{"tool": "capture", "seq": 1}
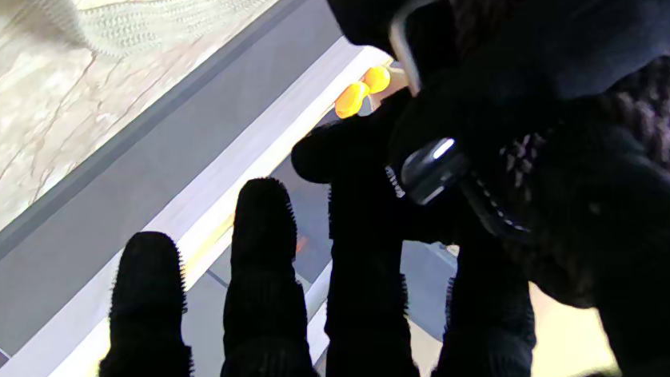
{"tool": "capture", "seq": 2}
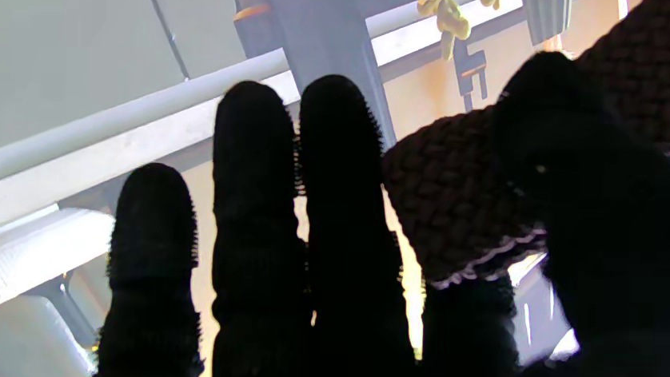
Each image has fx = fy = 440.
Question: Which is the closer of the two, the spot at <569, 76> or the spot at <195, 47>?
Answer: Weighing the spot at <569, 76> against the spot at <195, 47> for camera distance, the nearer is the spot at <569, 76>.

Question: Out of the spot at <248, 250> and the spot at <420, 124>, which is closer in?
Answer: In this photo, of the spot at <248, 250> and the spot at <420, 124>, the one closer to the camera is the spot at <248, 250>.

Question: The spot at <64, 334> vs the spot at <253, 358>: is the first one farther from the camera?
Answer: yes

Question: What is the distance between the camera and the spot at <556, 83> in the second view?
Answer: The picture puts the spot at <556, 83> in the second view at a depth of 8.0 centimeters.

